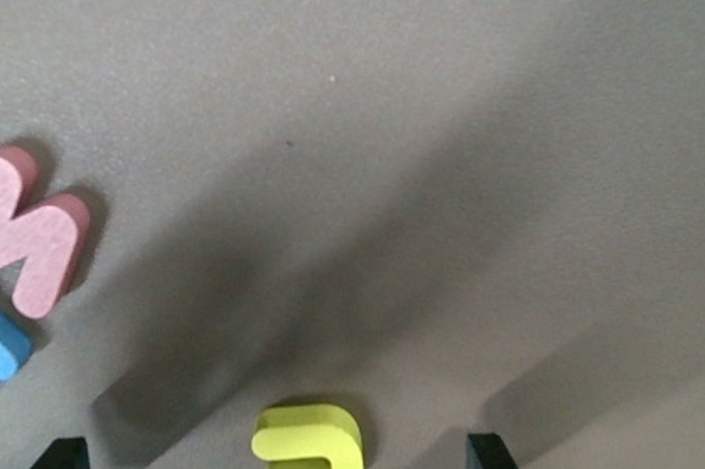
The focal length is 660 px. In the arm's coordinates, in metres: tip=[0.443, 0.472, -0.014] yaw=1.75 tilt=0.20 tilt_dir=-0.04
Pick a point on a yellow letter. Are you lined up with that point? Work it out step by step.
Yellow letter: pixel (309, 454)
Where the gripper would land: (279, 446)
Offset right in the picture ≈ 0.008 m
Offset up in the picture ≈ 0.012 m
Picture right, in the arm's axes = (cos(yaw), sin(yaw)) = (cos(1.75), sin(1.75)) = (-0.178, 0.984)
Picture up, in the arm's axes = (-sin(yaw), cos(yaw)) = (-0.984, -0.178)
Move = offset right × picture right + offset up × picture up = 0.008 × (-0.178, 0.984) + 0.012 × (-0.984, -0.178) = (-0.013, 0.006) m
Target = tip + move = (0.443, 0.472) + (-0.013, 0.006) = (0.430, 0.478) m
Length of the move = √((-0.013)² + 0.006²) = 0.014 m
Lined up (within 0.02 m)? 0.014 < 0.02, so yes
